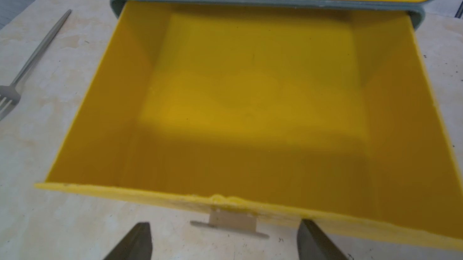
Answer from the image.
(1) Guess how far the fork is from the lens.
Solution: About 11.4 inches.
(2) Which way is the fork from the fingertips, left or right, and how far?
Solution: Left by 12.1 inches.
